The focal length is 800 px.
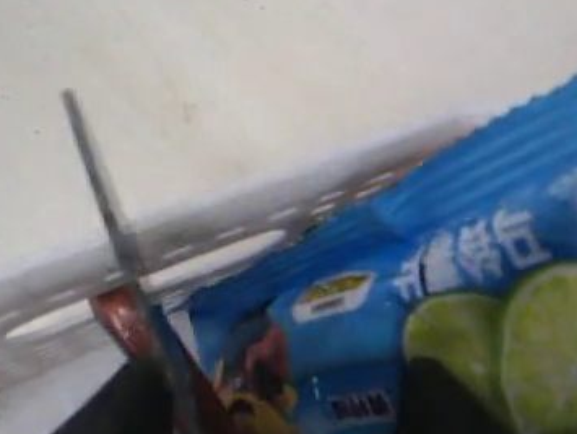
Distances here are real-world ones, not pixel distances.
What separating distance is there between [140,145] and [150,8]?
0.040m

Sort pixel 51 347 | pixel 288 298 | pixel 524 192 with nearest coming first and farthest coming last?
pixel 524 192, pixel 288 298, pixel 51 347

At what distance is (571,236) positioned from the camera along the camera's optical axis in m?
0.098

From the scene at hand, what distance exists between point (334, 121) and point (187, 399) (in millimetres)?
123

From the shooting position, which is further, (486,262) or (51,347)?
(51,347)

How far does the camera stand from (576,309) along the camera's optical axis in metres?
0.098

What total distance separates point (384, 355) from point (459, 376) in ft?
0.039

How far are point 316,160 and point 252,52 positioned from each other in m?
0.037

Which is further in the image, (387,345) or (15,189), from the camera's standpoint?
(15,189)

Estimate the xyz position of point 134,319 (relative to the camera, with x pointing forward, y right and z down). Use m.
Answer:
(0.117, -0.023, 0.015)

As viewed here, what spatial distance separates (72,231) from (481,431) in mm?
138

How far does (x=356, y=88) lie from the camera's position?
0.749 feet

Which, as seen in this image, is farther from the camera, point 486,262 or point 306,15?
point 306,15

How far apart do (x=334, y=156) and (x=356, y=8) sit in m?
0.050

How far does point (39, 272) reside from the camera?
7.89 inches

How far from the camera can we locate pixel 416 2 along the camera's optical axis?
0.238 meters

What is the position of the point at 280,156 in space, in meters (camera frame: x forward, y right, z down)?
(0.220, -0.002, -0.017)

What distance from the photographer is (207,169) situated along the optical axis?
21.6cm

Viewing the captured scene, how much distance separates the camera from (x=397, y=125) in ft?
0.746

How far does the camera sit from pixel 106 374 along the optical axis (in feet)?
0.652

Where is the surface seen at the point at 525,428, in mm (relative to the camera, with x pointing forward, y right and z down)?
(102, 30, 26)

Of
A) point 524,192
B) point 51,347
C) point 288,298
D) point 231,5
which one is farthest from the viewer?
point 231,5

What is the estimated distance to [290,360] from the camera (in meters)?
0.128
